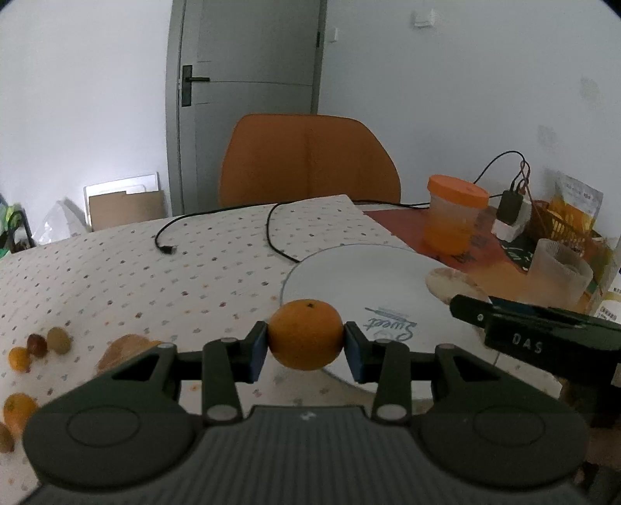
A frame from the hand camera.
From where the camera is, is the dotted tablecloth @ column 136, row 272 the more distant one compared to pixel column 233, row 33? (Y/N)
N.

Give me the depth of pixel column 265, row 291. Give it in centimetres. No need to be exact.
Its depth is about 31 cm.

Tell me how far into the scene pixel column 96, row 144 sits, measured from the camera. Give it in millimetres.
About 1185 mm from the camera.

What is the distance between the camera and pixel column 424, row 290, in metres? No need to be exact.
About 0.31 m from the camera.

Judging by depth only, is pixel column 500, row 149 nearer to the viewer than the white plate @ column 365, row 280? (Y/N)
N.

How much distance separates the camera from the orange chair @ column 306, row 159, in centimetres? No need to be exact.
About 73 cm from the camera.

